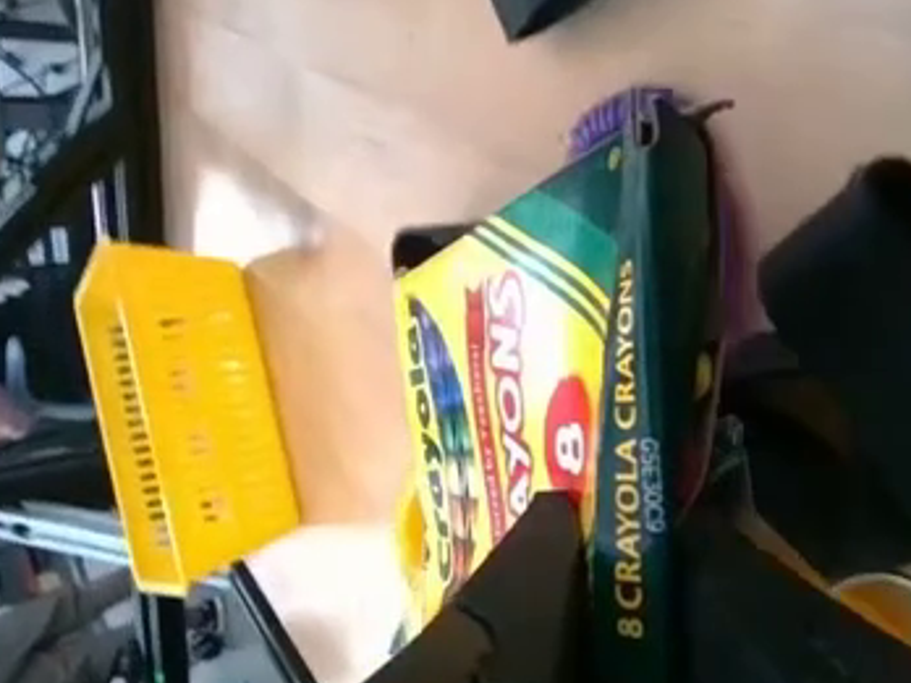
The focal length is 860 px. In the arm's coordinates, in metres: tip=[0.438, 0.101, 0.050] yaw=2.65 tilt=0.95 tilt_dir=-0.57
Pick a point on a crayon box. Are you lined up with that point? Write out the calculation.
Crayon box: pixel (611, 420)
Spot straight below the gripper: (858, 451)
Error right in the image ≈ 0.010 m, ignoring height (the point only appears left of the landing spot because of the viewpoint)
Error up in the image ≈ 0.020 m
Image right, in the arm's axes = (cos(yaw), sin(yaw)) = (cos(2.65), sin(2.65)) = (-0.882, 0.472)
Image up, in the arm's axes = (-sin(yaw), cos(yaw)) = (-0.472, -0.882)
Move = error right * image right + error up * image up = 0.010 * (-0.882, 0.472) + 0.020 * (-0.472, -0.882) = (-0.018, -0.013) m
New position = tip + move = (0.438, 0.101) + (-0.018, -0.013) = (0.420, 0.088) m
Length of the move = sqrt((-0.018)^2 + (-0.013)^2) = 0.022 m
Lined up (within 0.02 m)? 0.022 >= 0.02, so no
